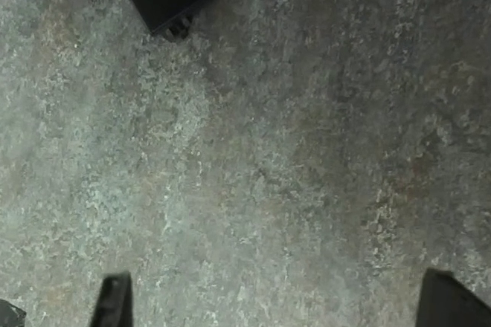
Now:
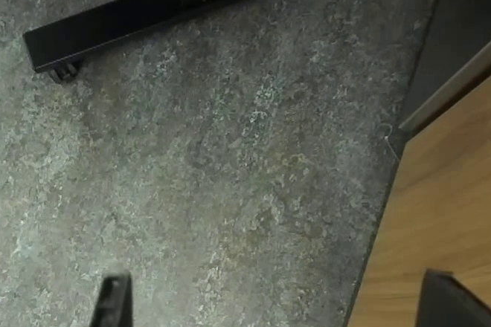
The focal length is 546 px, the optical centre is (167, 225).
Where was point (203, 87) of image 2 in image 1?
[333, 9]
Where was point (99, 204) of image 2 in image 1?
[243, 162]
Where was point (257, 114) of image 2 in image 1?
[402, 27]
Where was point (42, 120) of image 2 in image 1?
[163, 86]
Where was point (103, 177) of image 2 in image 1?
[242, 133]
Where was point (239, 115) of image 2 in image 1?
[381, 32]
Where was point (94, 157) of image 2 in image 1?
[228, 114]
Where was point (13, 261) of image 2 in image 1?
[166, 238]
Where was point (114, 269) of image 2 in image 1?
[274, 227]
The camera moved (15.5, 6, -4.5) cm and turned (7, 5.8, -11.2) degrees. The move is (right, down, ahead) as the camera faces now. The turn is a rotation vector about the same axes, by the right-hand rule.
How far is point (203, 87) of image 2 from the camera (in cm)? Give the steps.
Match in image 1: (333, 9)
Lens distortion: small
With the camera's turn undone = (333, 9) rotated by (-7, -5.8, 11.2) degrees = (300, 116)
Parallax in x = 300 - 203 = 97 px
Pixels from centre = 300 - 167 = 133 px
Depth = (focal length * move right - pixels from centre * move ahead) / parallax = (546 * 15.5 - 133 * (-4.5)) / 97 = (8463 - (-598.5)) / 97 = 9061.5 / 97 = 93.4 cm
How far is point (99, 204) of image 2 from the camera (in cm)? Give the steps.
Match in image 1: (243, 162)
Lens distortion: small
With the camera's turn undone = (243, 162) rotated by (-7, -5.8, 11.2) degrees = (191, 239)
Parallax in x = 191 - 99 = 92 px
Pixels from centre = 191 - 167 = 24 px
Depth = (focal length * move right - pixels from centre * move ahead) / parallax = (546 * 15.5 - 24 * (-4.5)) / 92 = (8463 - (-108)) / 92 = 8571 / 92 = 93.2 cm
